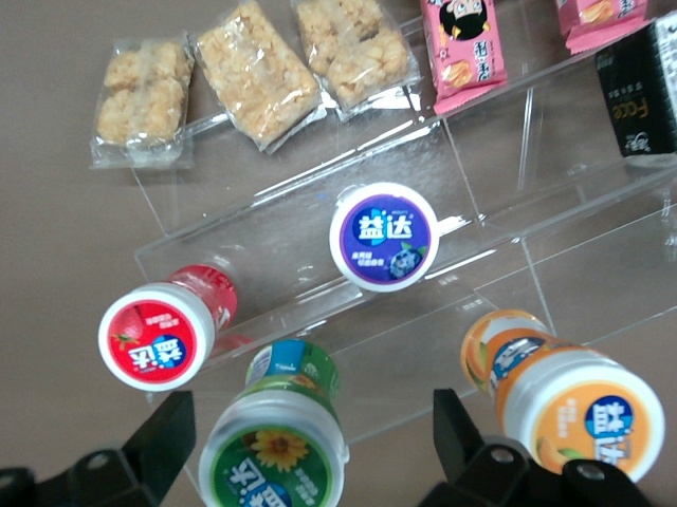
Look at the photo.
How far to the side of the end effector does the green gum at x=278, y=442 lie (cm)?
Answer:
1.4 cm to the left.
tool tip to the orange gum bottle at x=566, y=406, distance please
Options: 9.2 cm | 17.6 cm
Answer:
9.2 cm
